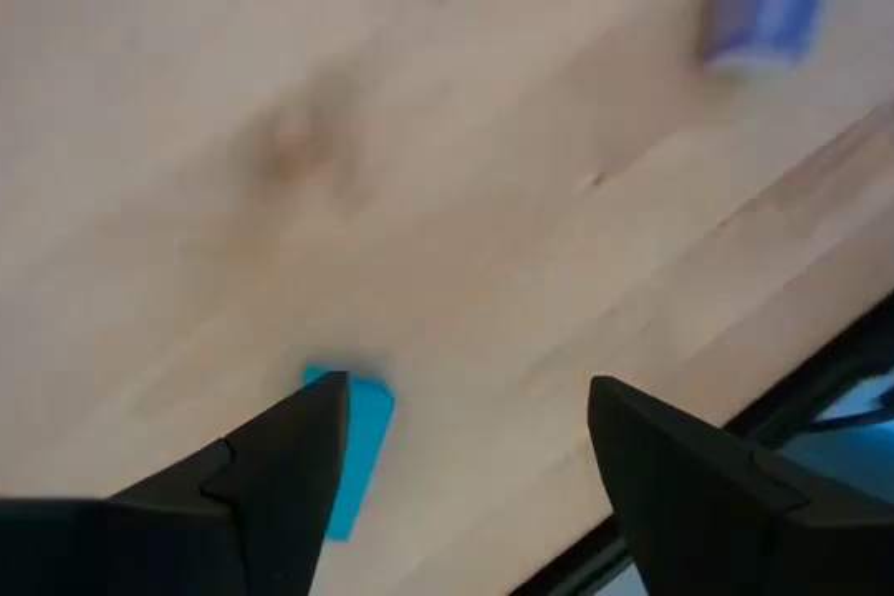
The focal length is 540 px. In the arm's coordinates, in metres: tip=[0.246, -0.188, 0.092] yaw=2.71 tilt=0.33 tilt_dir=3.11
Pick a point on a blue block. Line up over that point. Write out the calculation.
Blue block: at (370, 391)
Going straight down, the gripper lands at: (366, 298)
Error right in the picture ≈ -0.001 m
Error up in the picture ≈ -0.034 m
Picture right, in the arm's axes = (cos(yaw), sin(yaw)) = (cos(2.71), sin(2.71)) = (-0.908, 0.418)
Picture up, in the arm's axes = (-sin(yaw), cos(yaw)) = (-0.418, -0.908)
Move = error right × picture right + error up × picture up = -0.001 × (-0.908, 0.418) + (-0.034) × (-0.418, -0.908) = (0.015, 0.030) m
Goal = tip + move = (0.246, -0.188) + (0.015, 0.030) = (0.261, -0.158) m
Length of the move = √(0.015² + 0.030²) = 0.034 m
Already lined up (within 0.02 m)? 0.034 ≥ 0.02, so no
